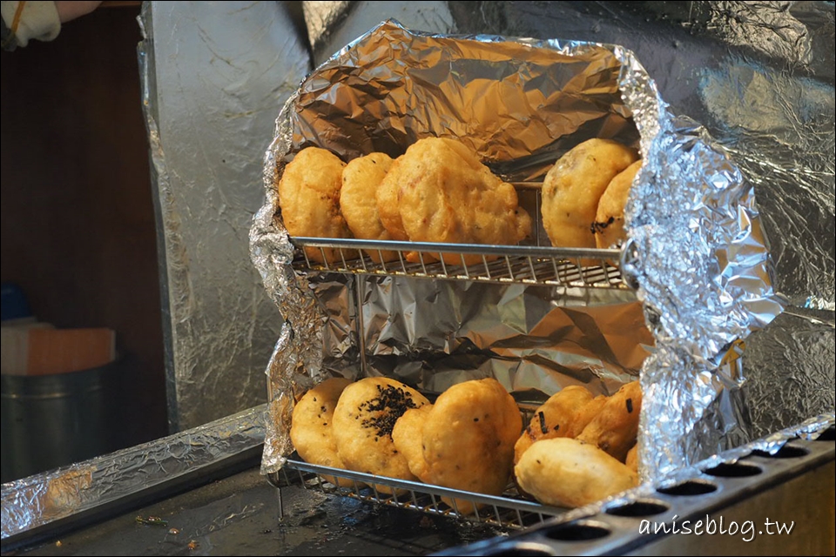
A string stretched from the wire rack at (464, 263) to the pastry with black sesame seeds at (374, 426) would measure 6 inches.
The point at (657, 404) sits 36 inches from the camera.
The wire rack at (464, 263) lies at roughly 40 inches from the camera.
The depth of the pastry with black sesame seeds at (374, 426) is 42 inches.
